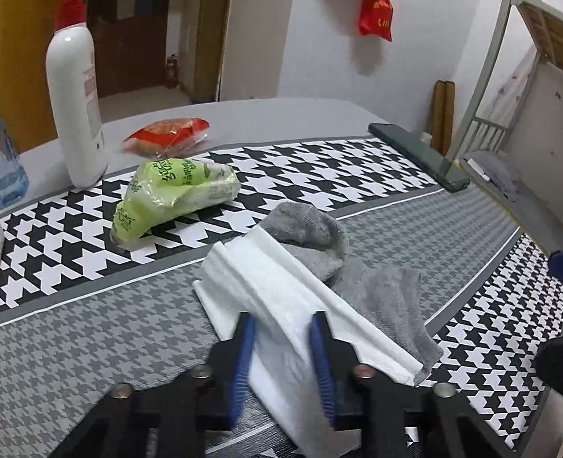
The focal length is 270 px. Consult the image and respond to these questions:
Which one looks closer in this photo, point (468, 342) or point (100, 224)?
point (468, 342)

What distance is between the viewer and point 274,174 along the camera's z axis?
246 millimetres

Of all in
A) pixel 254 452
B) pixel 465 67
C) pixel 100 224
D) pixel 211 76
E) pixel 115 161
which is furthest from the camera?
pixel 211 76

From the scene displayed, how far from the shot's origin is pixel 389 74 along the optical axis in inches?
55.65

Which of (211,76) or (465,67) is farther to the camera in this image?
(211,76)

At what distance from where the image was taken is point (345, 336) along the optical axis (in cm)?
11.6

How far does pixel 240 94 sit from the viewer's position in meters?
1.552

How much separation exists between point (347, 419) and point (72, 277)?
0.174 m

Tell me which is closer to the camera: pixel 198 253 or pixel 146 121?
pixel 198 253

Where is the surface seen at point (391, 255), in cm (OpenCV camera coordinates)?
(8.3, 1.9, 19.3)

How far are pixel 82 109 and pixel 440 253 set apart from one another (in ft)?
1.057

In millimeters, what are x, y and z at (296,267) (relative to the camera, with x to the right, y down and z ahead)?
(8, 19, 136)

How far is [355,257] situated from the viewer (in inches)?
7.29

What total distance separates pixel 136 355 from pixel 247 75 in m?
1.641

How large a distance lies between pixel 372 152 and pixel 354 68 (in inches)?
50.45

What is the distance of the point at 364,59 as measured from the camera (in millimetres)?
1263

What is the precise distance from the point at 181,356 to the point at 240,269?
54 mm

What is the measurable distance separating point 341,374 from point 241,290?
0.217 ft

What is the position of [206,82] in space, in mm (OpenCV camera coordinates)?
(-741, -1481, 2353)

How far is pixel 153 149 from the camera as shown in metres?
0.236

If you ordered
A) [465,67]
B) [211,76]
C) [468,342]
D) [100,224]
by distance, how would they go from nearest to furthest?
[468,342] < [100,224] < [465,67] < [211,76]

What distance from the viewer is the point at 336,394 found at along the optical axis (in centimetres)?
6.8

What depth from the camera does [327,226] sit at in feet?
0.514
